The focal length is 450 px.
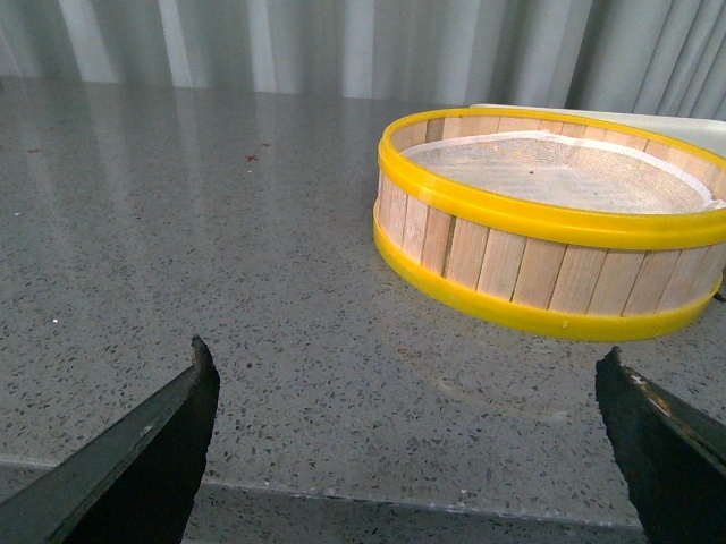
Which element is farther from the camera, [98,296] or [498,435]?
[98,296]

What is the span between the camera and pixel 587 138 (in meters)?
0.371

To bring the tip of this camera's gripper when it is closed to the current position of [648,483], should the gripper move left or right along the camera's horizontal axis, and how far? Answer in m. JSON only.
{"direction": "right", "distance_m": 0.044}

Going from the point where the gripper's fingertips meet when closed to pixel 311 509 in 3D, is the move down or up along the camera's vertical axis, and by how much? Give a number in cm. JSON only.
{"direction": "down", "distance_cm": 5.7}

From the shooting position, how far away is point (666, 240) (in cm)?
19.9

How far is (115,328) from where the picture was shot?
0.219m

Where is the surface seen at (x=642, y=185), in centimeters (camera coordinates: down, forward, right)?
(-7.0, 33.8, 21.1)

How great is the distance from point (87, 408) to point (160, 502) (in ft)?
0.410

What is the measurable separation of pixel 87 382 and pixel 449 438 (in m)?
0.150

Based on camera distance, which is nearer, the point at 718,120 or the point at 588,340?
the point at 588,340

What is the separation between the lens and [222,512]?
0.157 meters

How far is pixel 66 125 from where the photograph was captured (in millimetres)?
541

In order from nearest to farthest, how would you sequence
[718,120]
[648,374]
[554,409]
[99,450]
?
[99,450] → [554,409] → [648,374] → [718,120]

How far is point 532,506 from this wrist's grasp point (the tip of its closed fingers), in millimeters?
87

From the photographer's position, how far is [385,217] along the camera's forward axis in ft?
0.922

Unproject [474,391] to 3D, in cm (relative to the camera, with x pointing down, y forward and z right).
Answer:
(4.8, 19.4, 4.8)

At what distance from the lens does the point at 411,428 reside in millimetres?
175

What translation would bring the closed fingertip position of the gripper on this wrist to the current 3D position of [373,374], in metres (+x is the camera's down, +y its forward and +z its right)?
(0.021, 0.098, -0.004)

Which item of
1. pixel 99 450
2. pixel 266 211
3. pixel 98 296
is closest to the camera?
pixel 99 450

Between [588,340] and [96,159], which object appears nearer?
[588,340]

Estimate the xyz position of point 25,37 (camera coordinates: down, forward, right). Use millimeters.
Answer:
(-404, 754, -566)

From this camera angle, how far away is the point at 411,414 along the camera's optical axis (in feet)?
0.596

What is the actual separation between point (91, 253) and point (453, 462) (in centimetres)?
24.8

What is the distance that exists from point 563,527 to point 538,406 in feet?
0.165

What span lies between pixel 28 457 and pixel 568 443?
19.7cm

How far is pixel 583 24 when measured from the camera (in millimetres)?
673

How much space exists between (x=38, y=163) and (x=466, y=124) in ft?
1.288
